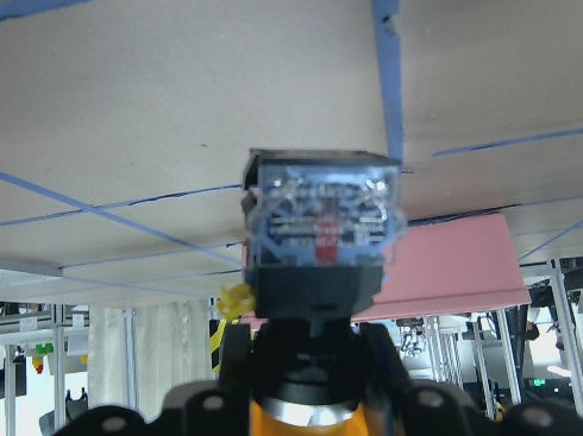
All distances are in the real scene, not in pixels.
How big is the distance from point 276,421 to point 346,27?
14.9 cm

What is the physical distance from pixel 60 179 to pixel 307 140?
0.162 metres

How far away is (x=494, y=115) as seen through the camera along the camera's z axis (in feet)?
1.077

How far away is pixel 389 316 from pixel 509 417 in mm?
510

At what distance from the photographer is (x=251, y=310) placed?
136 millimetres

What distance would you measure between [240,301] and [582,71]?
234 millimetres

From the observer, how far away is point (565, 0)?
21.7 cm

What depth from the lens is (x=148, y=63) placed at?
8.92 inches

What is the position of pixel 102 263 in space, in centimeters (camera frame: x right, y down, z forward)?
(-22.7, 5.5, 66.2)

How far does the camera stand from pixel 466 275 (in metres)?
0.608

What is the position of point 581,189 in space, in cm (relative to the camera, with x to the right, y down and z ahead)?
(27.5, -2.7, 54.1)

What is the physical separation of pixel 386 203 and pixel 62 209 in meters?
0.353

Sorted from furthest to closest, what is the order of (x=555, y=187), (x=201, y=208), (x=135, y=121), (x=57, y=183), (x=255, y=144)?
(x=555, y=187)
(x=201, y=208)
(x=57, y=183)
(x=255, y=144)
(x=135, y=121)

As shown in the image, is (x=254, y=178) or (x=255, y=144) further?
(x=255, y=144)

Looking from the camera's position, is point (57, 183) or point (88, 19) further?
point (57, 183)

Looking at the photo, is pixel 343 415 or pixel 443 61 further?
pixel 443 61

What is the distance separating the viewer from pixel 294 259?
130mm

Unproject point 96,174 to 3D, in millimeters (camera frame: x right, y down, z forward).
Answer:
(-125, -28, 352)

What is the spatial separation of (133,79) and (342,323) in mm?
153

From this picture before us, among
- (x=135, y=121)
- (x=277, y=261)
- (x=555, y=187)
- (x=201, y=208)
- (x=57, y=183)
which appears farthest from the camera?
(x=555, y=187)

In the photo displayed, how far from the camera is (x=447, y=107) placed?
0.308 metres

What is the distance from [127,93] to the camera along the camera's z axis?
249 millimetres

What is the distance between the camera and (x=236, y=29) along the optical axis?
0.209m
